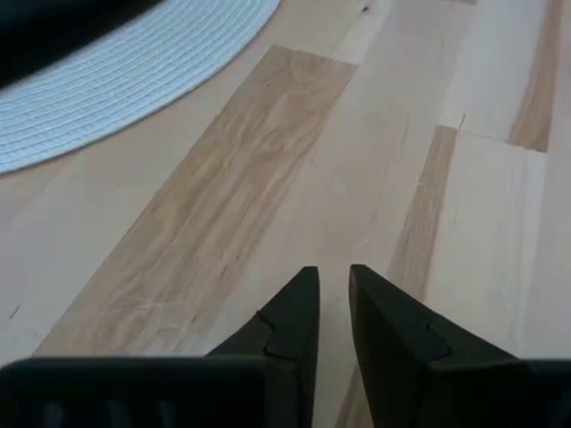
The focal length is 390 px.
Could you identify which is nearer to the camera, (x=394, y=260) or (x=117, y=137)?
(x=394, y=260)

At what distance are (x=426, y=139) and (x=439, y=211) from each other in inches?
1.46

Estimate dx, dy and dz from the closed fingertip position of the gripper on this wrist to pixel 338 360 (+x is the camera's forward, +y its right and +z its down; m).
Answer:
(0.007, 0.001, 0.025)

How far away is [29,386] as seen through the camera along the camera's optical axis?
0.036 m

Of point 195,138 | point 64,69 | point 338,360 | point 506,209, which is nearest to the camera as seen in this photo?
point 338,360

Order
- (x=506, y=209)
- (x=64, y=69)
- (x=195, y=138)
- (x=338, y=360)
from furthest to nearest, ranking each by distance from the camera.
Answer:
(x=64, y=69) → (x=195, y=138) → (x=506, y=209) → (x=338, y=360)

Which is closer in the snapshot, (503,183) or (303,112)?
(503,183)

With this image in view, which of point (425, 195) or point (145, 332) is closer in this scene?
point (145, 332)

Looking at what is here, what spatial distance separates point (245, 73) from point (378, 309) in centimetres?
15.2

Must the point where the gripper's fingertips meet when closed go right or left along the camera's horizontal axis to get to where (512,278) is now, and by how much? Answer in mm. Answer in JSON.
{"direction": "right", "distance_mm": 63}

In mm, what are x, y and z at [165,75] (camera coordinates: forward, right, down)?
(192, -58, -68)

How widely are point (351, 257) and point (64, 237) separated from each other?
10.5 centimetres

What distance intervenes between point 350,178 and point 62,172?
11.9 centimetres

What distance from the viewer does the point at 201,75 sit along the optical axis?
0.627 feet

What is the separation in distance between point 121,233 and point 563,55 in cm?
22.6

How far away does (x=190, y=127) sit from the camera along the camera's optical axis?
0.174 m

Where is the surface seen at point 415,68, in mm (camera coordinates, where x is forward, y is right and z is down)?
(190, 65, -73)

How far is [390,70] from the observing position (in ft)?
0.623

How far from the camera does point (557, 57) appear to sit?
189 millimetres

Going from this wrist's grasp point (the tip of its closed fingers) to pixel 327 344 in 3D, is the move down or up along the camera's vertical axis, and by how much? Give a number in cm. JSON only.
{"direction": "down", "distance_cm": 2.0}

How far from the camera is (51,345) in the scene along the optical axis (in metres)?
0.123

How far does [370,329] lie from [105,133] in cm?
14.6

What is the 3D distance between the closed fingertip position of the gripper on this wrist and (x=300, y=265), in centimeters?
2.7

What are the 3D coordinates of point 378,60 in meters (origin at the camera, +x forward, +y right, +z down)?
(0.195, 0.048, -0.079)

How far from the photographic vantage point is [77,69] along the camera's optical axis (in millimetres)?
199

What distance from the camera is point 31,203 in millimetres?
154

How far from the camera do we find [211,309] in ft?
0.417
